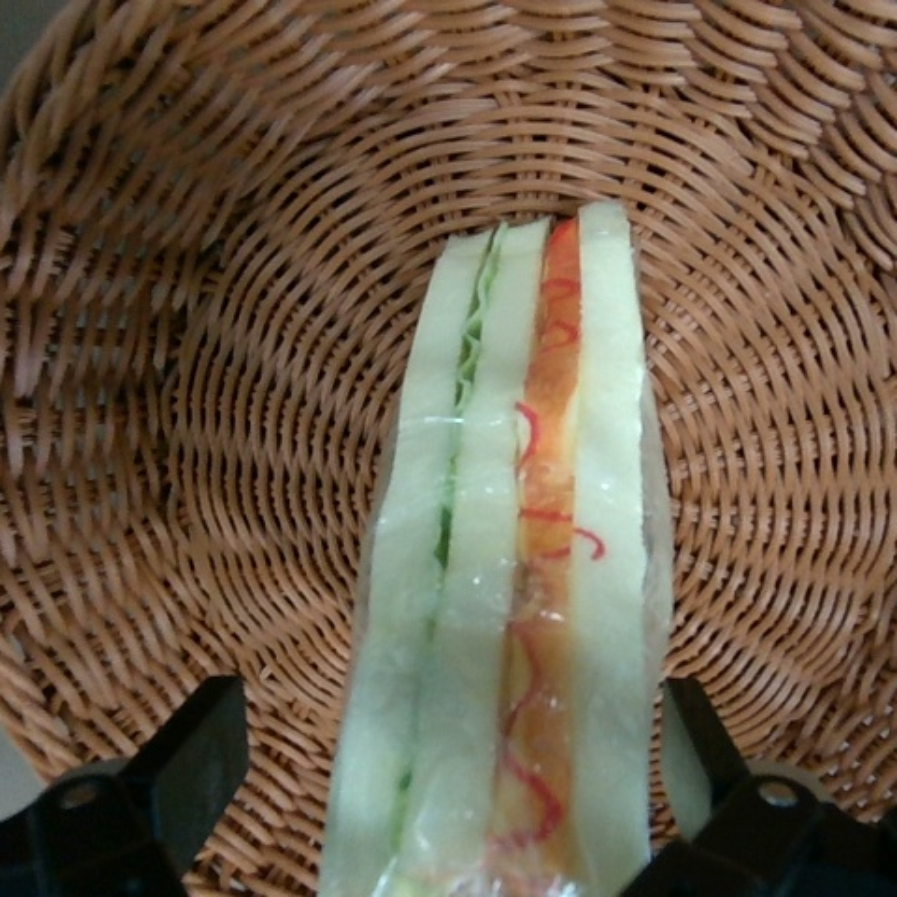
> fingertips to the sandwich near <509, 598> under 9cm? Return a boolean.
True
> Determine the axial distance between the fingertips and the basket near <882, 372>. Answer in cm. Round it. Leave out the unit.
4
